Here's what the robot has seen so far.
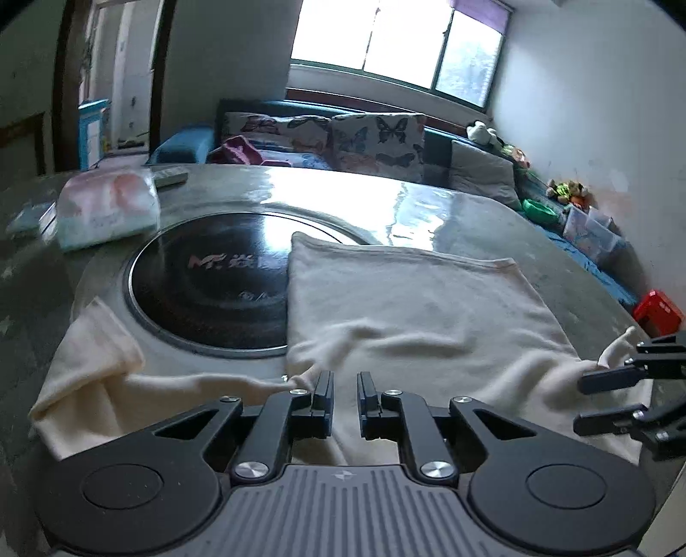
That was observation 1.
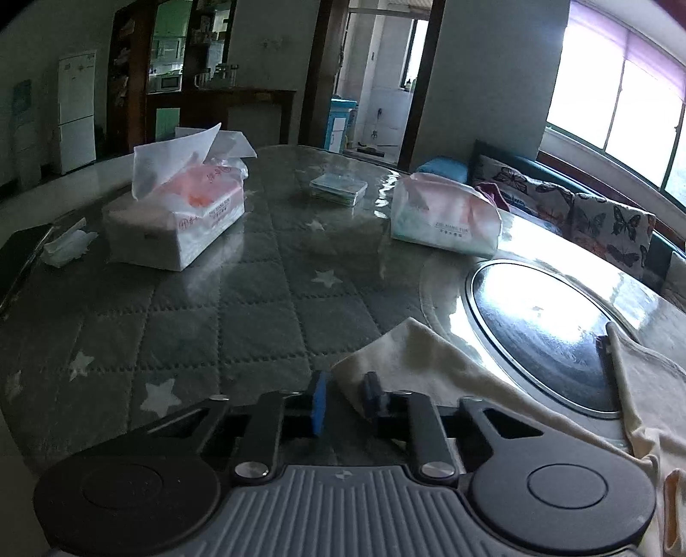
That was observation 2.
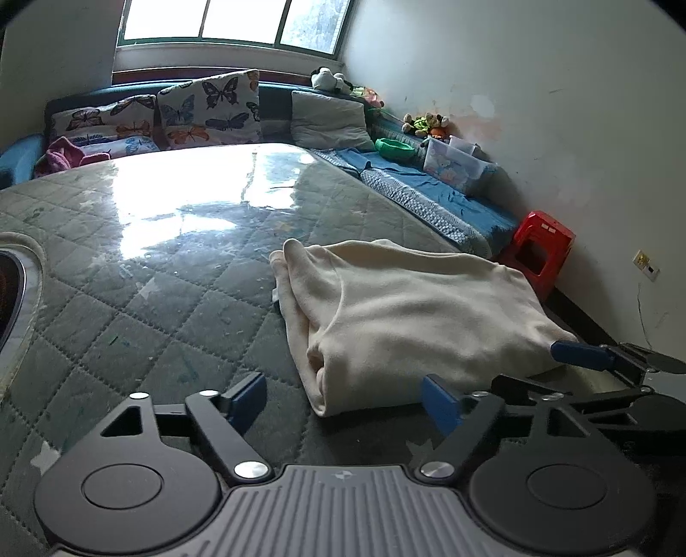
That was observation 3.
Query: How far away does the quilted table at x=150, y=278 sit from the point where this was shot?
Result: 0.232 m.
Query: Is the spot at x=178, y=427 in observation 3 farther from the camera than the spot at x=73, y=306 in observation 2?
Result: No.
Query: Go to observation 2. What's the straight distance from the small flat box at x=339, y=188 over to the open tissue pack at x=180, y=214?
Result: 0.237 m.
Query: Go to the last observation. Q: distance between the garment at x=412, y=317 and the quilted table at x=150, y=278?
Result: 0.218 m.
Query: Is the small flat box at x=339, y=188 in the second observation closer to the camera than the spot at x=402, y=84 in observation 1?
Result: Yes.
